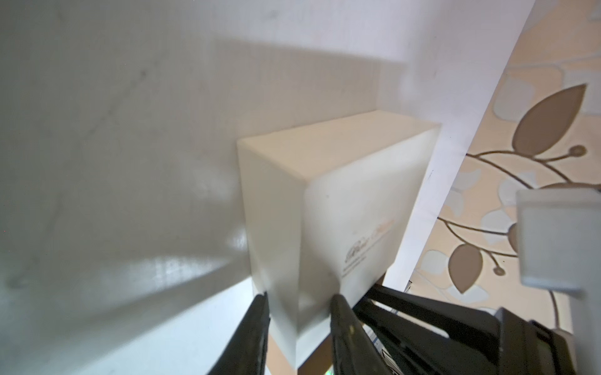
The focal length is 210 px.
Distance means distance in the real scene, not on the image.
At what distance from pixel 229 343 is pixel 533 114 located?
0.529 metres

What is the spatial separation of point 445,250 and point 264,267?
54.0 cm

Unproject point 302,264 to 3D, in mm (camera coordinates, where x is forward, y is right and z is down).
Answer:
(65, 1, 23)

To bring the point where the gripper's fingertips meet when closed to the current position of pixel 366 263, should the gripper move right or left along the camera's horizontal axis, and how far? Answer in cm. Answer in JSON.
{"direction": "right", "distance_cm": 3.5}

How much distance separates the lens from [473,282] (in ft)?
1.486

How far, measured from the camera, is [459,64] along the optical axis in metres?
0.183

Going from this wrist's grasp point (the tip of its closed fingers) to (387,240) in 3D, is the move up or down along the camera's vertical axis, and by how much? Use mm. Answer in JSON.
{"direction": "up", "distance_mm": 22}

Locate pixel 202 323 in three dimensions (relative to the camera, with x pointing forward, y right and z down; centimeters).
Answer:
(9.2, -4.3, 5.6)

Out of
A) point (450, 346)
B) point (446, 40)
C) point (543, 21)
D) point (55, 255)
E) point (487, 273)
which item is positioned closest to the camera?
point (55, 255)

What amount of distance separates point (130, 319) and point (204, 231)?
3.4 centimetres

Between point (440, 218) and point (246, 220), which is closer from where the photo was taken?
point (246, 220)

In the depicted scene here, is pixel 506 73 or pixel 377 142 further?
pixel 506 73

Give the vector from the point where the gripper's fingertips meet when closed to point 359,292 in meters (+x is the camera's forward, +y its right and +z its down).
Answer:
(0.029, 0.035, 0.008)

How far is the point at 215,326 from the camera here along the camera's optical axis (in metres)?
0.098

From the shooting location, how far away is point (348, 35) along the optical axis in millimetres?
80

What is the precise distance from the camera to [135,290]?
6.7cm

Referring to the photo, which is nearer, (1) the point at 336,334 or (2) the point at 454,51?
(1) the point at 336,334

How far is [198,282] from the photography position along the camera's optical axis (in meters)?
0.082

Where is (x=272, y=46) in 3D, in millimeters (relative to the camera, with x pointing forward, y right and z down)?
(63, -8, -39)

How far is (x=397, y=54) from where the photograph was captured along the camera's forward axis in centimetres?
10.8

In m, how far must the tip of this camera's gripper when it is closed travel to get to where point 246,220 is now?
0.045

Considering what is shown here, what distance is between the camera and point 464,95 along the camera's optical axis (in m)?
0.233

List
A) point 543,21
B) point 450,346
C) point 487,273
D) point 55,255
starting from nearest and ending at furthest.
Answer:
point 55,255, point 450,346, point 543,21, point 487,273

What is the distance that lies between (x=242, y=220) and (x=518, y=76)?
51.5 cm

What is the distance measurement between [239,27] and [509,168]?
517 millimetres

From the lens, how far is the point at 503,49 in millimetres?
274

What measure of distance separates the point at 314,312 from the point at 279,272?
0.025 m
